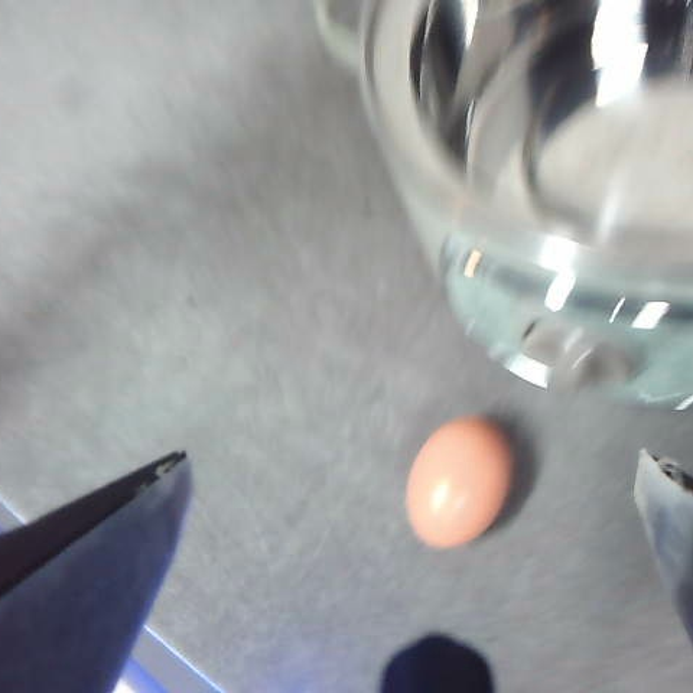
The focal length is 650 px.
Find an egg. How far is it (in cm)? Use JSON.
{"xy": [461, 482], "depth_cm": 27.3}
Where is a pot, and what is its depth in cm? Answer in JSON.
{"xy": [648, 361], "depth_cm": 22.4}
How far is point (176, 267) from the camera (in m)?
0.407
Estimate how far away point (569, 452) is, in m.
0.302
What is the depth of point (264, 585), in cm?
31.4
